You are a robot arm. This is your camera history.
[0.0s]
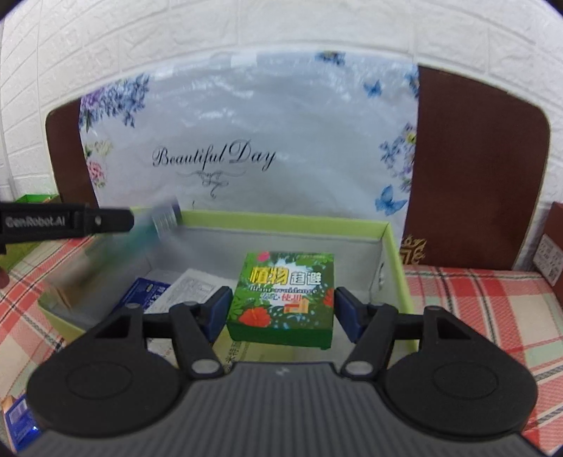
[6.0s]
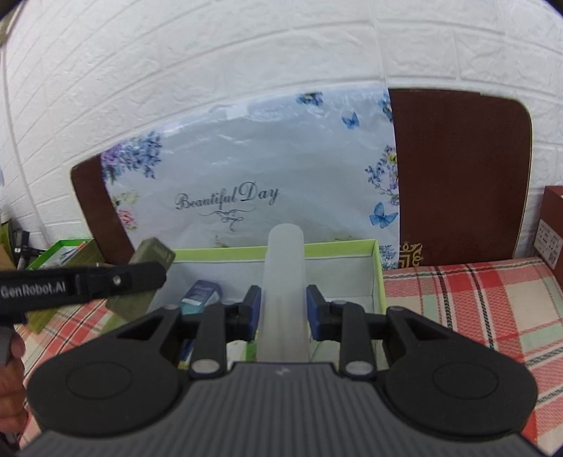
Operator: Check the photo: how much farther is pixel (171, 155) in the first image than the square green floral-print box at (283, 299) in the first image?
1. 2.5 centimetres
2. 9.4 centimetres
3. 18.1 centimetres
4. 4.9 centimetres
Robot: 3.
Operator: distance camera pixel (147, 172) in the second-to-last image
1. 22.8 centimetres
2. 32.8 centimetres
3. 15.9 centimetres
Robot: 2.
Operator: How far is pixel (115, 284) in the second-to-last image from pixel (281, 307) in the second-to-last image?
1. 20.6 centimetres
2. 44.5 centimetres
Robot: 1.
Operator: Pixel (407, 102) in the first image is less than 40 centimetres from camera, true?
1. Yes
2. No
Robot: 1.
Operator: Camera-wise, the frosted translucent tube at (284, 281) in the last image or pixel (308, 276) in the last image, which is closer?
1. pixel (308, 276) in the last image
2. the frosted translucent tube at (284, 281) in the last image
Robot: 2.
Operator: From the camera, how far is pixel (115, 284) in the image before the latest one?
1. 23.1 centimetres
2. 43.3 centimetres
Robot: 1.
